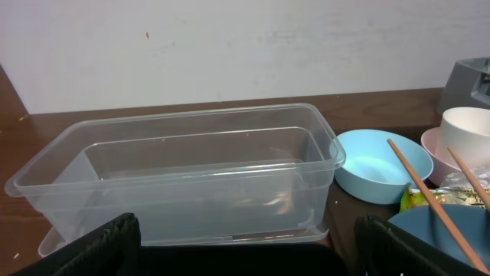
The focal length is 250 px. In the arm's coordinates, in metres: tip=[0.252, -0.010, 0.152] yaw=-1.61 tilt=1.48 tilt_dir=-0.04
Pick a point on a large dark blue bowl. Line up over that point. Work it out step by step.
Large dark blue bowl: pixel (417, 221)
Where the gripper would land: below the picture
Gap right in the picture ≈ 0.159 m
Gap up in the picture ≈ 0.097 m
Picture right, in the arm's axes = (cos(yaw), sin(yaw)) = (cos(-1.61), sin(-1.61)) = (-0.039, -0.999)
Picture up, in the arm's axes = (-sin(yaw), cos(yaw)) = (0.999, -0.039)
Move = gap right · picture right + gap up · picture up = 0.159 · (-0.039, -0.999) + 0.097 · (0.999, -0.039) = (0.091, -0.163) m
Target = tip + move = (0.252, -0.010) + (0.091, -0.163) = (0.343, -0.173) m
Length of the move = √(0.091² + (-0.163)²) = 0.187 m
Already lined up (within 0.02 m)? 0.187 ≥ 0.02, so no
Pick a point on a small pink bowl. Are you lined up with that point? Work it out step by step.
Small pink bowl: pixel (445, 169)
Where the gripper would land: below the picture
Gap right in the picture ≈ 0.234 m
Gap up in the picture ≈ 0.169 m
Picture right, in the arm's axes = (cos(yaw), sin(yaw)) = (cos(-1.61), sin(-1.61)) = (-0.039, -0.999)
Picture up, in the arm's axes = (-sin(yaw), cos(yaw)) = (0.999, -0.039)
Move = gap right · picture right + gap up · picture up = 0.234 · (-0.039, -0.999) + 0.169 · (0.999, -0.039) = (0.160, -0.240) m
Target = tip + move = (0.252, -0.010) + (0.160, -0.240) = (0.412, -0.250) m
Length of the move = √(0.160² + (-0.240)²) = 0.288 m
Lined up (within 0.02 m)? 0.288 ≥ 0.02, so no
